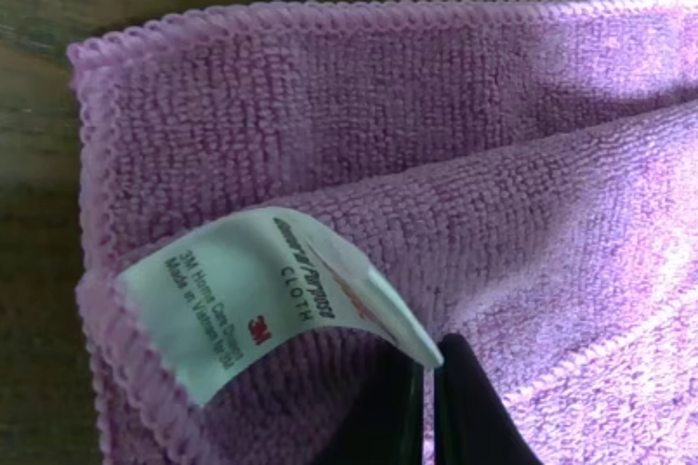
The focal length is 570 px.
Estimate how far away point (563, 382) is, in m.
0.116
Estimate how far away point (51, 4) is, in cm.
7.6
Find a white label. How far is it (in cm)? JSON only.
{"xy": [268, 304], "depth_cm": 8.1}
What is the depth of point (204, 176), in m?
0.083
